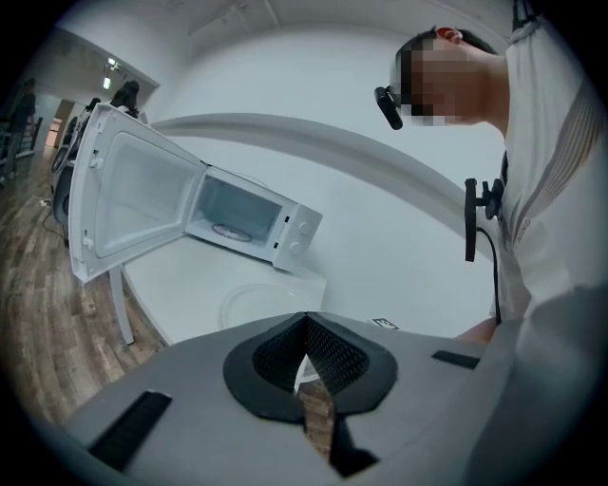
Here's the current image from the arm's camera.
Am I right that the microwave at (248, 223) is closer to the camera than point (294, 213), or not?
nope

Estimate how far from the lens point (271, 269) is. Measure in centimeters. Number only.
51.7

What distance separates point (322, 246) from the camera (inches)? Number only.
32.3

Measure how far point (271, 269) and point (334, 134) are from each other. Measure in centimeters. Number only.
77.4

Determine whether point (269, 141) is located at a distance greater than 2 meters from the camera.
nope

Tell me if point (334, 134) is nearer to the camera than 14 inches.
nope

